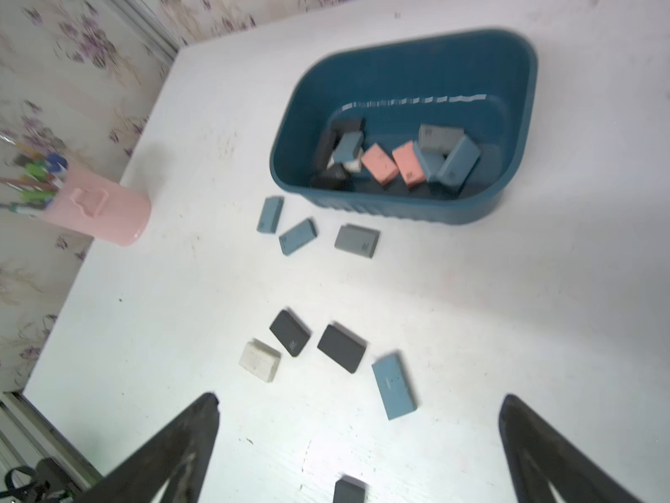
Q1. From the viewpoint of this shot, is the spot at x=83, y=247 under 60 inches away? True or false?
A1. true

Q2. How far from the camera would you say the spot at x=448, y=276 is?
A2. 10.1 inches

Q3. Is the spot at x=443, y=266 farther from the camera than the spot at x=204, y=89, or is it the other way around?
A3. the spot at x=204, y=89

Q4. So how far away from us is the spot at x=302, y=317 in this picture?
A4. 12.4 inches

